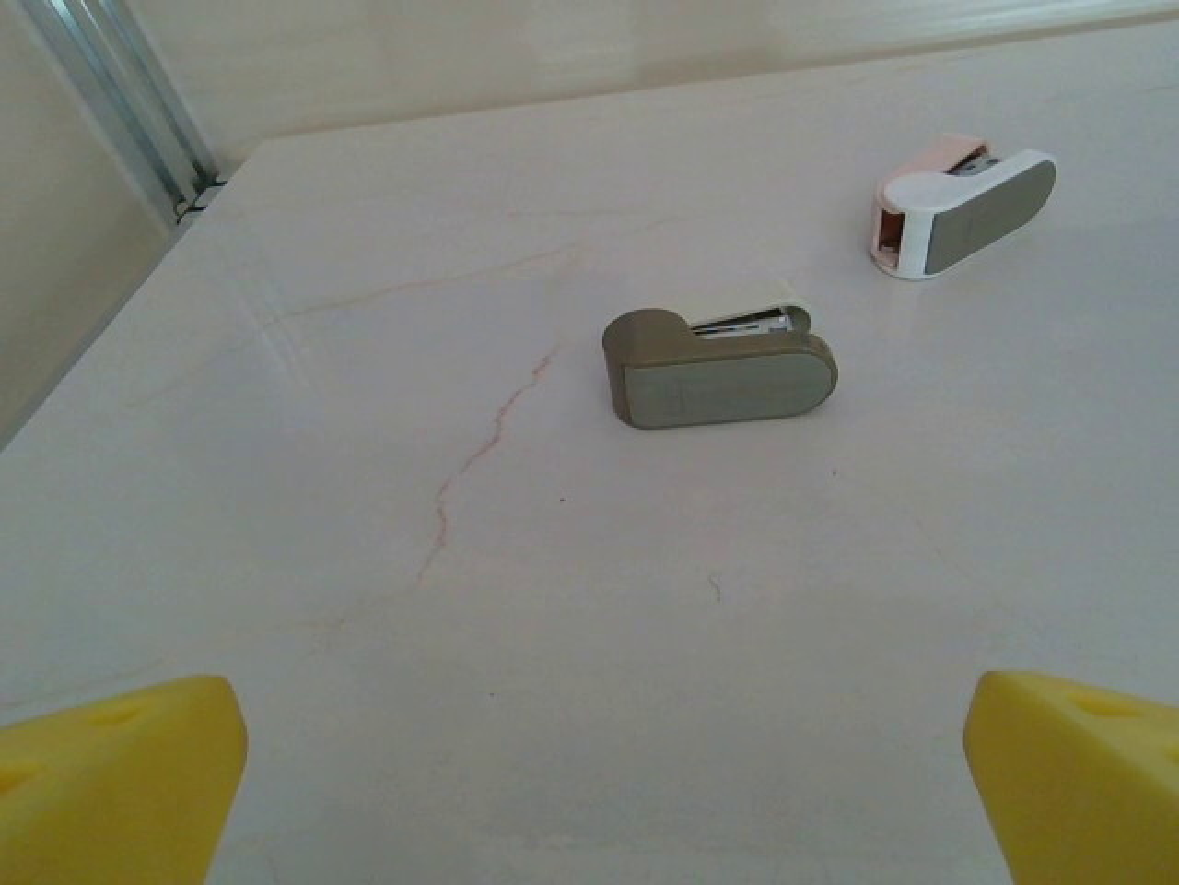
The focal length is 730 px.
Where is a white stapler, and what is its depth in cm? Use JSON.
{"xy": [962, 207], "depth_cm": 23.6}
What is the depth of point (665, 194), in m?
0.322
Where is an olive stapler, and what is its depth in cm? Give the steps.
Pixel: (719, 369)
Endpoints: (609, 373), (831, 352)
Size in pixels = √((831 − 609)² + (373 − 352)²) = 223 px
True size ≈ 6.3 cm
Depth = focal length × true size ÷ size in pixels = 730 × 6.3 ÷ 223 = 20.6 cm
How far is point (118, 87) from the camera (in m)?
0.414
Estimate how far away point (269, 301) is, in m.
0.313
